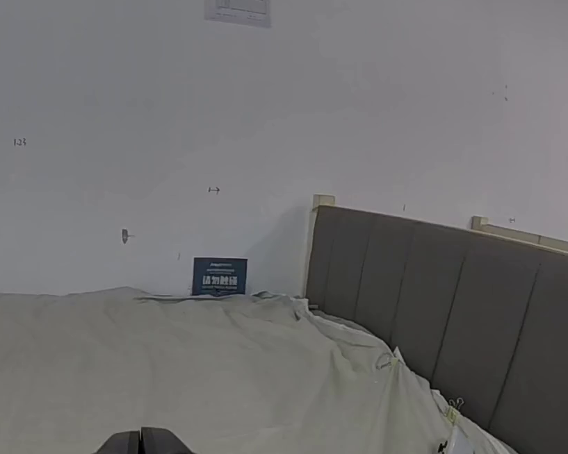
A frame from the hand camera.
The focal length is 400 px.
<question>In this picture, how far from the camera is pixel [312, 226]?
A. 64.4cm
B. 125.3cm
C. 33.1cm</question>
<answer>B.</answer>
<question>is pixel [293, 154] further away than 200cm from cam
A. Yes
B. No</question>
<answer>B.</answer>
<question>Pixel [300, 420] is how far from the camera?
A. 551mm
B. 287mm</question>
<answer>A.</answer>
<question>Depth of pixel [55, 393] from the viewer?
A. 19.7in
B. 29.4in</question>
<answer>A.</answer>
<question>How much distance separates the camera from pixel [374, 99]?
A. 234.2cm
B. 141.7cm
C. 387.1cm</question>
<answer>B.</answer>
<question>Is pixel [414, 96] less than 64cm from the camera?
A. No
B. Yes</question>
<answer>A.</answer>
